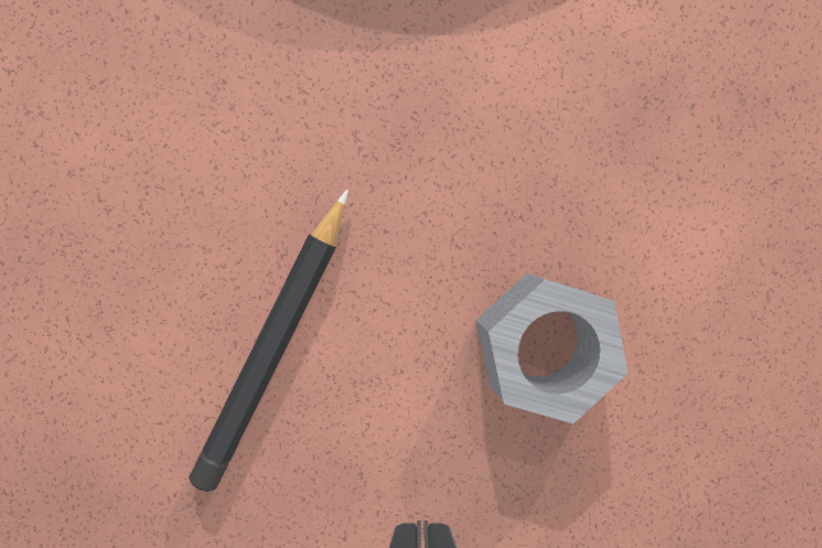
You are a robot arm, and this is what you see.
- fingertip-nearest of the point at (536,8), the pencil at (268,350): The pencil at (268,350)
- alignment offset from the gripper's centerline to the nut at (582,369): Right: 50 millimetres / up: 10 millimetres
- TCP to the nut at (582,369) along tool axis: 68 millimetres
